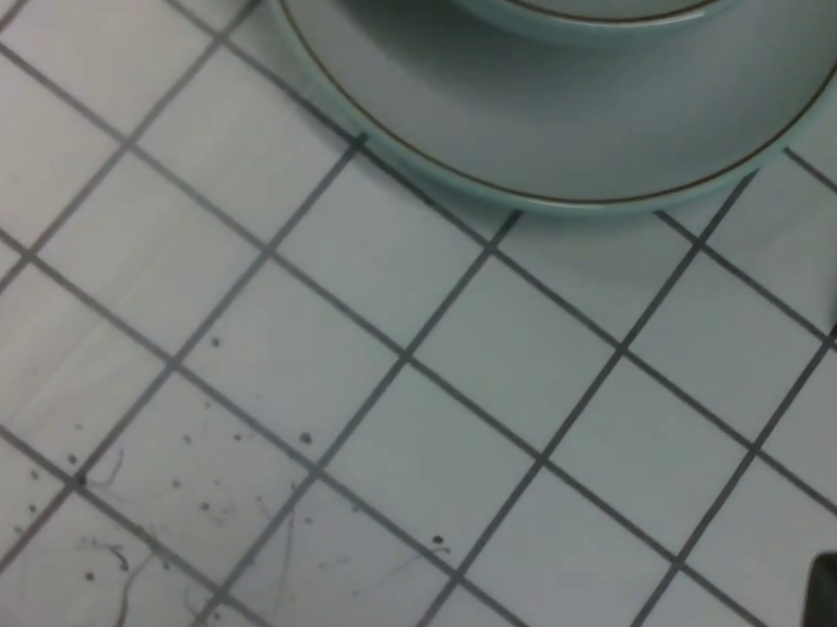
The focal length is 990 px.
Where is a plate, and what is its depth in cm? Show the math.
Location: (563, 131)
Endpoints: (327, 87), (836, 87)
Size in pixels = 836 − 327 = 509 px
Real size ≈ 14.0 cm
Depth = focal length × real size / size in pixels = 990 × 14.0 / 509 = 27.2 cm
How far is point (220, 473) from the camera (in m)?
0.264
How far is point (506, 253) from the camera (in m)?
0.283
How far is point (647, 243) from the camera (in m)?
0.289
